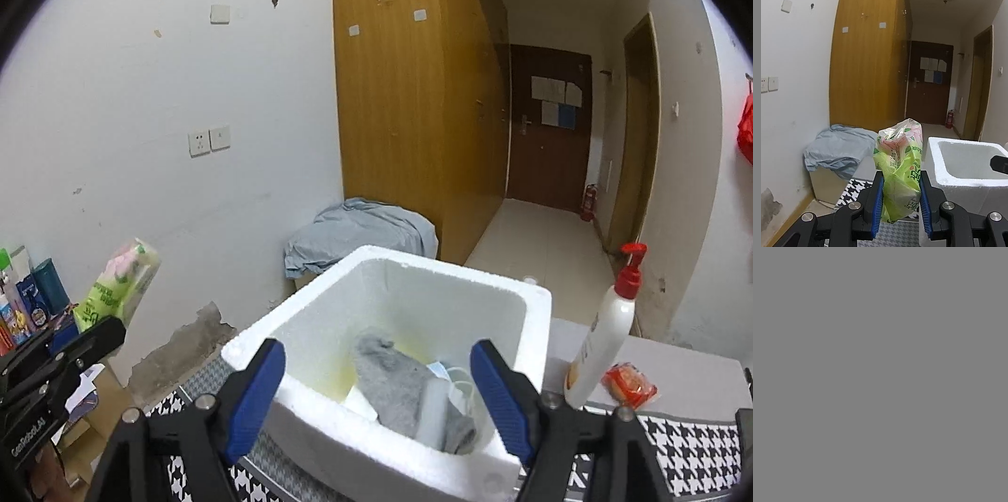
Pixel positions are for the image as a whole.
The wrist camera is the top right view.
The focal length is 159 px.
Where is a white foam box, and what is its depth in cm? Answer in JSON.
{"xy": [966, 182], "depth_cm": 18.6}
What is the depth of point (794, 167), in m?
0.983
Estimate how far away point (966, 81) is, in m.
2.914
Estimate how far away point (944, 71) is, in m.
3.567
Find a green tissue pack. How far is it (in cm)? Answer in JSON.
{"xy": [899, 161], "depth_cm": 11.3}
